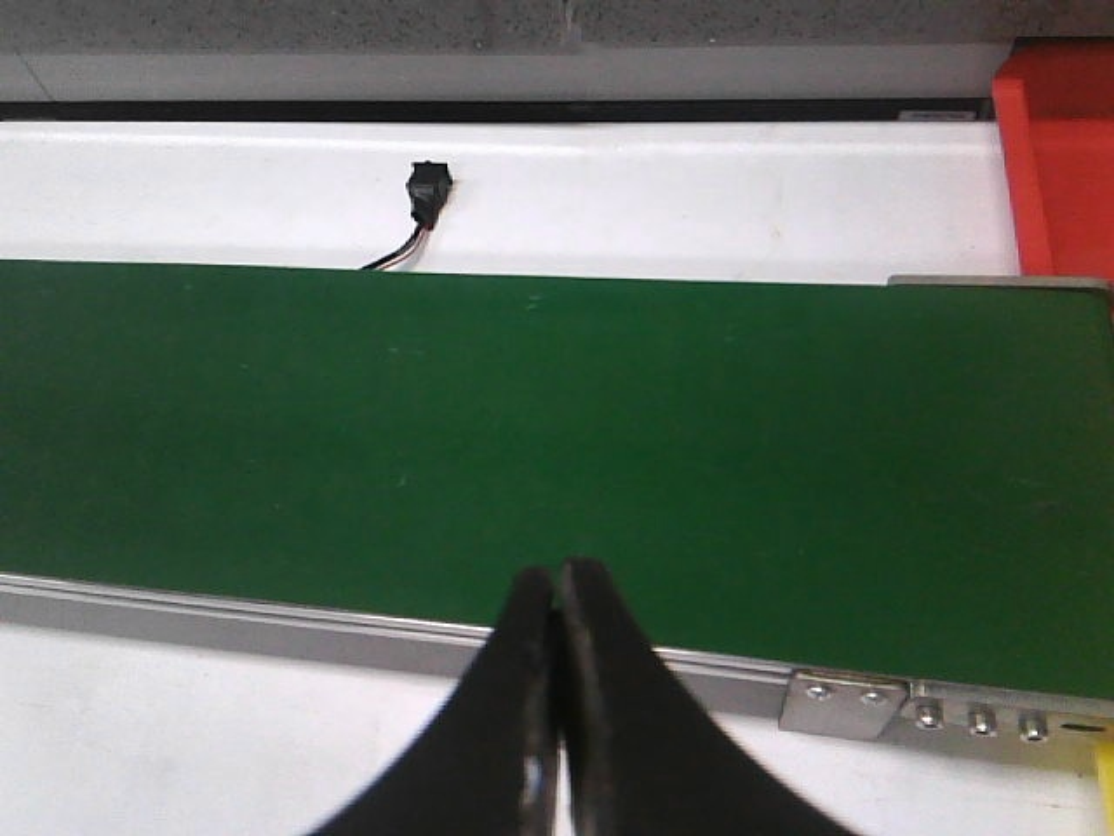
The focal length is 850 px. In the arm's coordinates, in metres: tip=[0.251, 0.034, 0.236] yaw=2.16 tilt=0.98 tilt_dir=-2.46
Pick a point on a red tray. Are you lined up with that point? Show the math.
Red tray: pixel (1062, 157)
Going straight down, the gripper lands at: (650, 828)
Offset right in the image ≈ 0.226 m
Offset up in the image ≈ 0.310 m
Image right, in the arm's axes = (cos(yaw), sin(yaw)) = (cos(2.16), sin(2.16)) = (-0.556, 0.831)
Image up, in the arm's axes = (-sin(yaw), cos(yaw)) = (-0.831, -0.556)
Move = offset right × image right + offset up × image up = 0.226 × (-0.556, 0.831) + 0.310 × (-0.831, -0.556) = (-0.383, 0.015) m
New position = tip + move = (0.251, 0.034) + (-0.383, 0.015) = (-0.132, 0.049) m
Distance to move = √((-0.383)² + 0.015²) = 0.383 m
Lined up (within 0.02 m)? 0.383 ≥ 0.02, so no
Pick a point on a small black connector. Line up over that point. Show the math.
Small black connector: pixel (427, 185)
Going straight down, the gripper lands at: (650, 828)
Offset right in the image ≈ -0.102 m
Offset up in the image ≈ 0.331 m
Image right, in the arm's axes = (cos(yaw), sin(yaw)) = (cos(2.16), sin(2.16)) = (-0.556, 0.831)
Image up, in the arm's axes = (-sin(yaw), cos(yaw)) = (-0.831, -0.556)
Move = offset right × image right + offset up × image up = -0.102 × (-0.556, 0.831) + 0.331 × (-0.831, -0.556) = (-0.218, -0.269) m
New position = tip + move = (0.251, 0.034) + (-0.218, -0.269) = (0.033, -0.235) m
Distance to move = √((-0.218)² + (-0.269)²) = 0.346 m
Already lined up (within 0.02 m)? 0.346 ≥ 0.02, so no
